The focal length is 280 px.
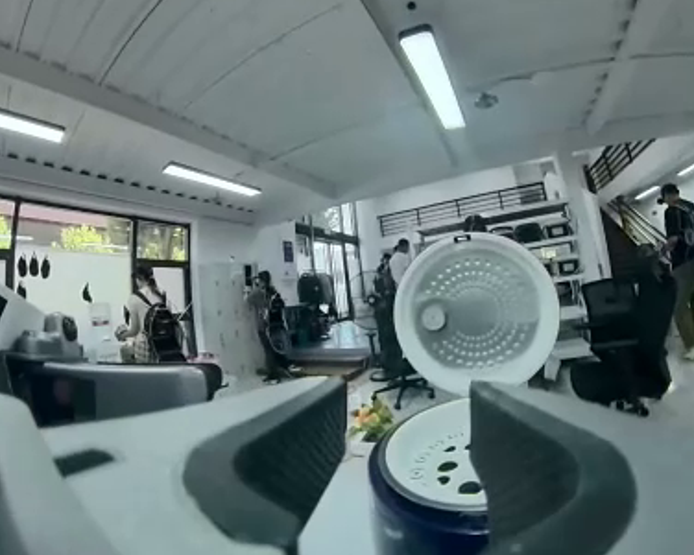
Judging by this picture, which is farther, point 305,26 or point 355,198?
point 355,198

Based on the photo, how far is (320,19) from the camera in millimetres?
1357

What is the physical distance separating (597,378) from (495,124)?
281.7cm

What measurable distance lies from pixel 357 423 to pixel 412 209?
498.6 centimetres

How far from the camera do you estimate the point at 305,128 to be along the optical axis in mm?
2640

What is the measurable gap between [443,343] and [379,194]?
3.911 m

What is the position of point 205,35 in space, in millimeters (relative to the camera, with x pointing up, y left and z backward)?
(1515, 1001, -1382)

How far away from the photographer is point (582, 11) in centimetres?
98.8

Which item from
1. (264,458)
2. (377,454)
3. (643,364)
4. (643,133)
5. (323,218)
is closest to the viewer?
(264,458)

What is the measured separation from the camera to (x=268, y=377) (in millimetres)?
4214

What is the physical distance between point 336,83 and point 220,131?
4.347 ft

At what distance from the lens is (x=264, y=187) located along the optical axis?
13.120ft

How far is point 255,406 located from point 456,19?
7.416 feet

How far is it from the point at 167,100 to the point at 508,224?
3686mm

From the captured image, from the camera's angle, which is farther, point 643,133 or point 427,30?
point 643,133

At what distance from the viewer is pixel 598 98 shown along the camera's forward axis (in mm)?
1873

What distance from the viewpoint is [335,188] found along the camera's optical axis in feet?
14.206

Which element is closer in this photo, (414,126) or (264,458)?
(264,458)

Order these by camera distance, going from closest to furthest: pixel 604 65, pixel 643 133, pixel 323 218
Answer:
pixel 604 65 < pixel 643 133 < pixel 323 218

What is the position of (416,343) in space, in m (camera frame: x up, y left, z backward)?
(-0.116, -0.116, -0.465)

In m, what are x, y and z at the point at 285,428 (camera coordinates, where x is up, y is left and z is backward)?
(-0.042, 0.018, -0.075)

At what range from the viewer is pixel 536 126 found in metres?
2.611

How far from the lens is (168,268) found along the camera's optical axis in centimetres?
413.7
